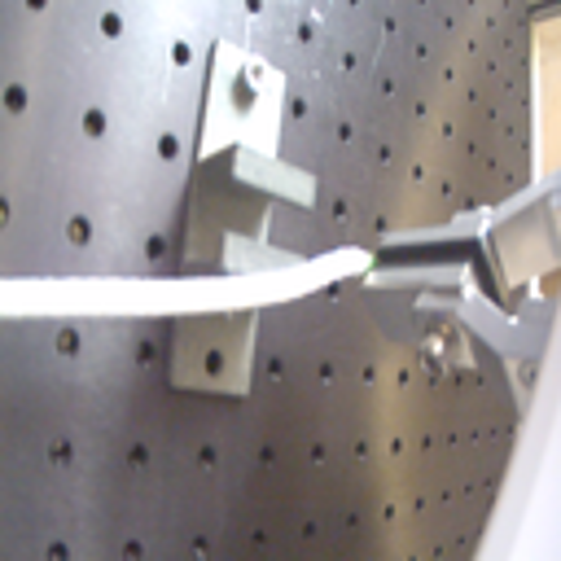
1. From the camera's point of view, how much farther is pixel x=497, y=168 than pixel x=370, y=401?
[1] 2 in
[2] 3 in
[2]
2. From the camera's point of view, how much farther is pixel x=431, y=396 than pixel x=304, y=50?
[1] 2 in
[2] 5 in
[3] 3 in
[1]
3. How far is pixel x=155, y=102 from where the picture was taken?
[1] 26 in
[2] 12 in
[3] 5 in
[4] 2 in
[3]
